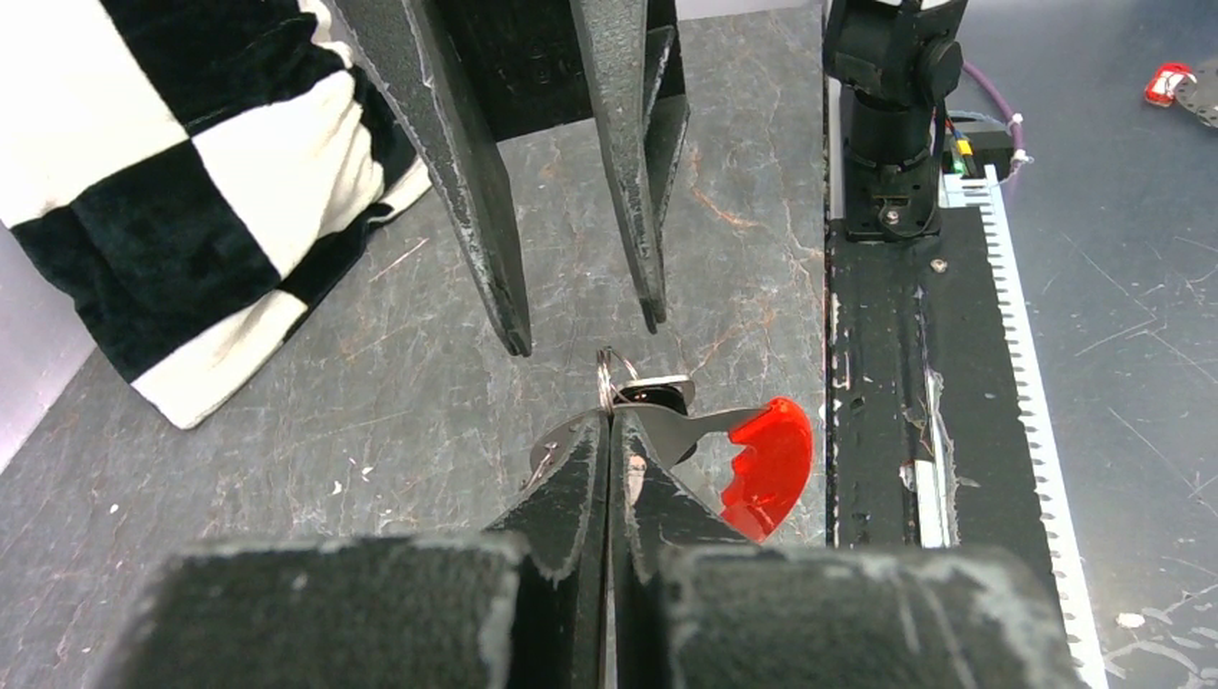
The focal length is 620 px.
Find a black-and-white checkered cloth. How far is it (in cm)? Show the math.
Pixel: (208, 165)
Endpoints: (36, 266), (330, 39)
Span in the image = sqrt((330 - 36)^2 + (266 - 39)^2) = 371 px
Physical span ≈ 31.0 cm
Depth = focal length * physical span / span in the image = 620 * 31.0 / 371 = 51.8 cm
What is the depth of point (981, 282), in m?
0.442
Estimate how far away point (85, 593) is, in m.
0.460
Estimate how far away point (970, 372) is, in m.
0.407
